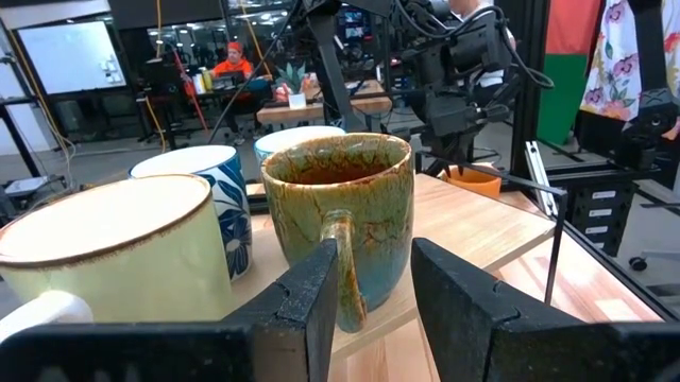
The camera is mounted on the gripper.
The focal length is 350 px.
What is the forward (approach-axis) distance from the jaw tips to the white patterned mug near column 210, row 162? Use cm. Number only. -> 15.8
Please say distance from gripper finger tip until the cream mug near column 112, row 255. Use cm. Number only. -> 10.7
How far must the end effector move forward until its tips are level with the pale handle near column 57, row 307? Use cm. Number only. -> 1.2
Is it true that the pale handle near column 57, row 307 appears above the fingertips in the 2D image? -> no
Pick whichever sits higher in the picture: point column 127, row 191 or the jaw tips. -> point column 127, row 191
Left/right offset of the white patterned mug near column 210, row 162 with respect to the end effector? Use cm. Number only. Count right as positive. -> -11.2
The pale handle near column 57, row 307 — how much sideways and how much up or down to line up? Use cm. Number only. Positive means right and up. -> (-12.1, -3.1)
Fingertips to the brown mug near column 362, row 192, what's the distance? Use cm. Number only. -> 8.4
